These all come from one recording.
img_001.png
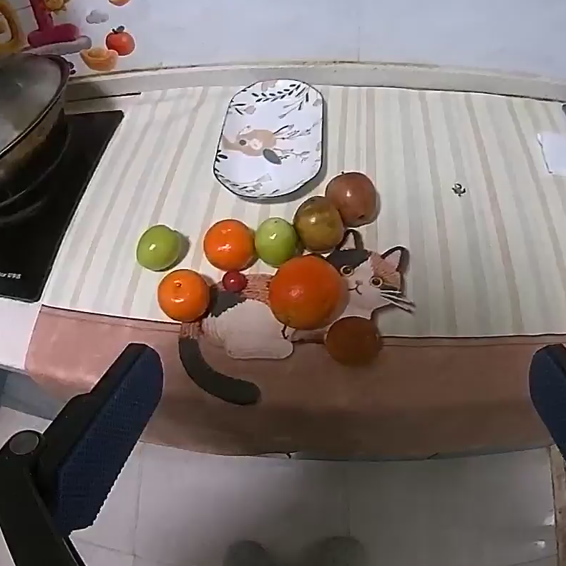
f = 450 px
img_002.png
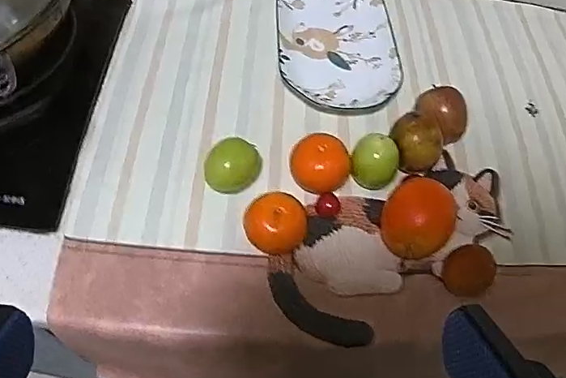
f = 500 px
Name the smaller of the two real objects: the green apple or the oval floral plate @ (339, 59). The green apple
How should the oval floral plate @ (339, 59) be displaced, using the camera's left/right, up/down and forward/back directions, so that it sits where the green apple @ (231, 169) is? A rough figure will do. 14 cm left, then 14 cm down, then 12 cm back
